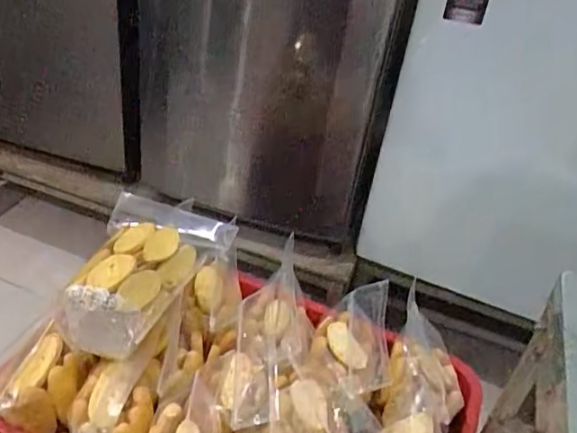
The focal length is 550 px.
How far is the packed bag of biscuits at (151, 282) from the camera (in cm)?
78.4
